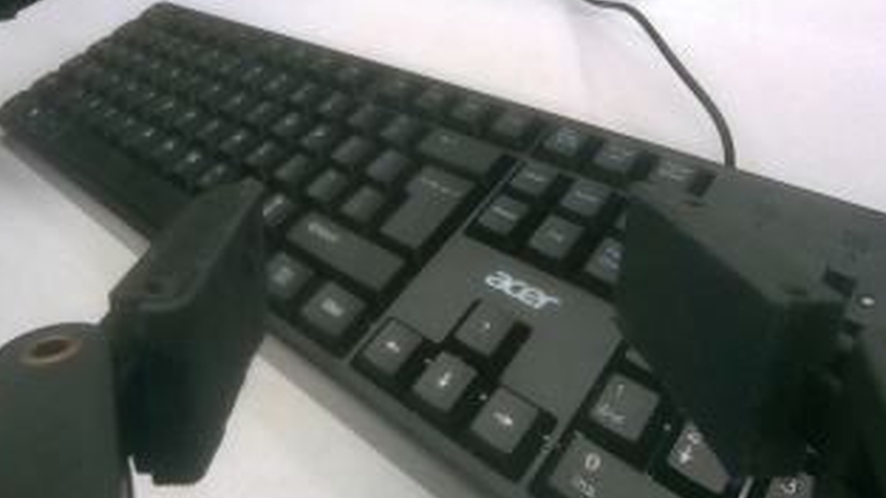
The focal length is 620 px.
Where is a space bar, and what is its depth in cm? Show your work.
Position in the image: (125, 188)
Endpoints: (100, 199), (126, 159)
Span in the image = sqrt((126 - 100)^2 + (199 - 159)^2) = 48 px
Actual span ≈ 2.1 cm
Depth = focal length * actual span / span in the image = 620 * 2.1 / 48 = 27.1 cm
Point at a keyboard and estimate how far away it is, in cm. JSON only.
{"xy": [443, 210], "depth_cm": 20.8}
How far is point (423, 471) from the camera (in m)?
0.168
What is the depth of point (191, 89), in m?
0.306
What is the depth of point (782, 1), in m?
0.288
